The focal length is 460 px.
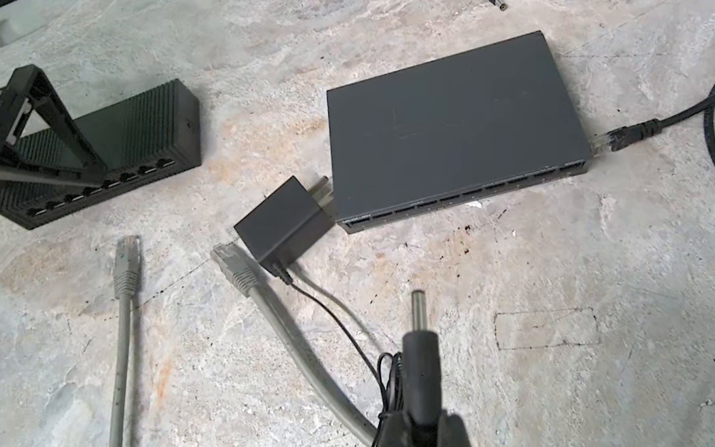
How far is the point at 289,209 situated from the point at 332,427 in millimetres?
121

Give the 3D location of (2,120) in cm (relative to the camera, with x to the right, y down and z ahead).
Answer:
(-19.2, -5.5, 28.1)

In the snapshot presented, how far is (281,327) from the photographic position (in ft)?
0.947

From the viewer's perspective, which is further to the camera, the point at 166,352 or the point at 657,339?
the point at 166,352

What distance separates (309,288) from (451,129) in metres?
0.131

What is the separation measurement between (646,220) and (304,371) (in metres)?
0.212

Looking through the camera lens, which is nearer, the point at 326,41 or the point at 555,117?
the point at 555,117

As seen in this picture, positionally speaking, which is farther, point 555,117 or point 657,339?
point 555,117

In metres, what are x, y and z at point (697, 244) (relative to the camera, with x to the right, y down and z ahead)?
(0.191, 0.012, 0.237)

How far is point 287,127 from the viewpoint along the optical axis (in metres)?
0.367

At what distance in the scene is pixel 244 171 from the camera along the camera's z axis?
0.361 meters

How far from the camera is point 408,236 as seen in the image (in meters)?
0.298

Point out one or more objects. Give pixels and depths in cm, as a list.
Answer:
- plug (419, 340): 9.6 cm

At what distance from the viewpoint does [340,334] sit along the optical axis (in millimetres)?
285

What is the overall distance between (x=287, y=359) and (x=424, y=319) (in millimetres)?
84

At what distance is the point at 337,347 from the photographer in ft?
0.927

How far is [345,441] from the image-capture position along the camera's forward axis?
261 millimetres

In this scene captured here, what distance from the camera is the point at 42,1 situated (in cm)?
55.0
